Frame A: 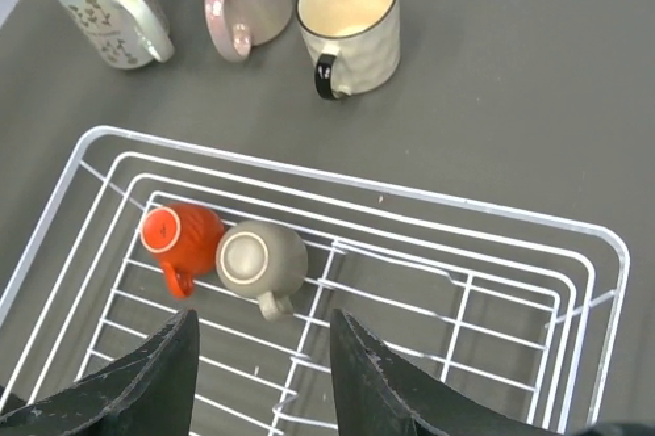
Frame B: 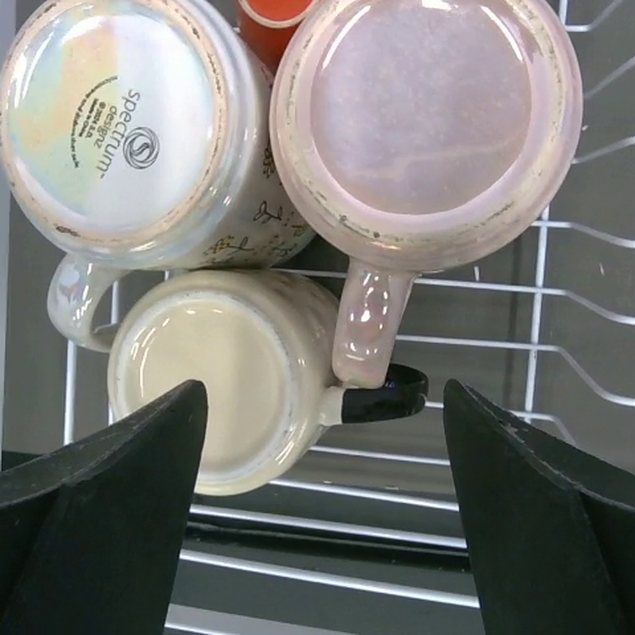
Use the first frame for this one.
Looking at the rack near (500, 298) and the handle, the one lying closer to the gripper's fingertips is the rack.
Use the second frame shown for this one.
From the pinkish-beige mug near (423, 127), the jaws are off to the left as seen in the photo.
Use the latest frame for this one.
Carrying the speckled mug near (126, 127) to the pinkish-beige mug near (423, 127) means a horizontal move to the right in the frame.
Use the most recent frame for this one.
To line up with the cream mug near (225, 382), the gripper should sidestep left.
